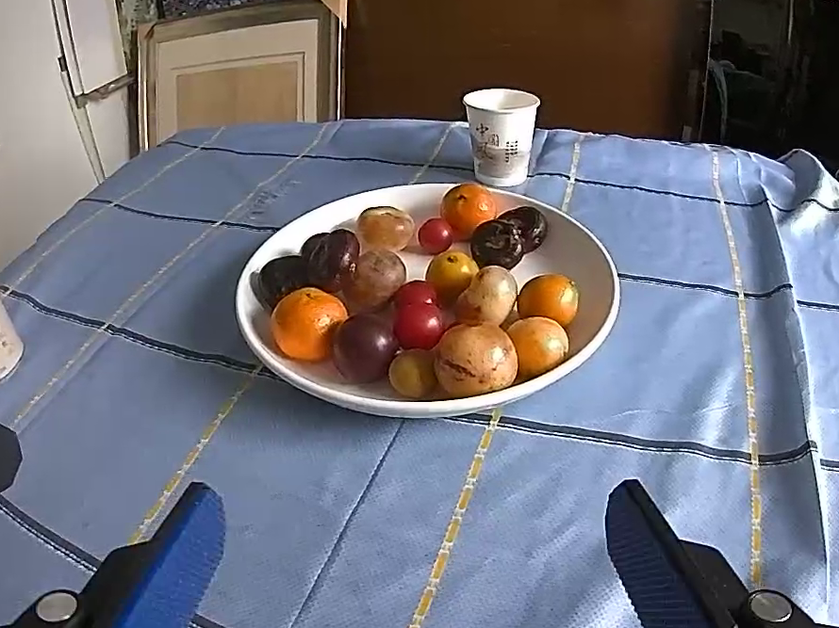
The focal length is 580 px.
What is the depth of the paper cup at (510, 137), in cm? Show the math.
Physical span ≈ 6.0 cm
Edge pixels: (470, 137), (533, 137)
Apparent span = 533 − 470 = 63 px
Depth = focal length × physical span ÷ apparent span = 580 × 6.0 ÷ 63 = 55.2 cm
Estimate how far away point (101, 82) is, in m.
1.393
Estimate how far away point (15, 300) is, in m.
0.459
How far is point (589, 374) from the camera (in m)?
0.356
